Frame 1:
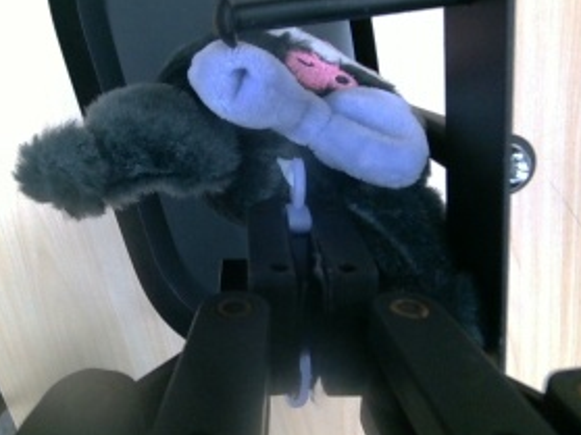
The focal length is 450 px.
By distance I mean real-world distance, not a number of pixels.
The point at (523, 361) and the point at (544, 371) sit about 1.7 centimetres from each other.
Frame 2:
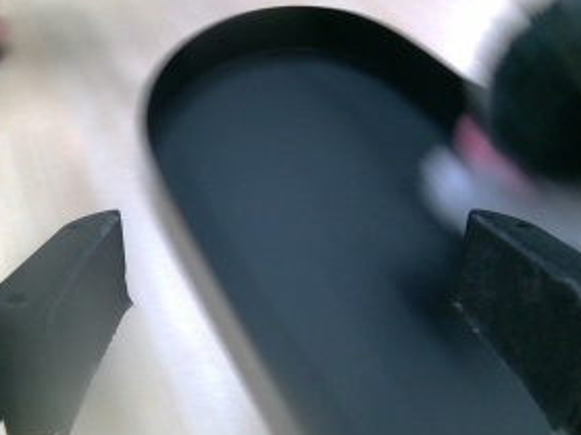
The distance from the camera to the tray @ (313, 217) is 21.6 centimetres.
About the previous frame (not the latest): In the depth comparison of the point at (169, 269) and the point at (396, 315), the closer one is the point at (396, 315).
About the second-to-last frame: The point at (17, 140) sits 26.1 centimetres from the camera.
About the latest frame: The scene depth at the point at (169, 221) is 21.3 centimetres.
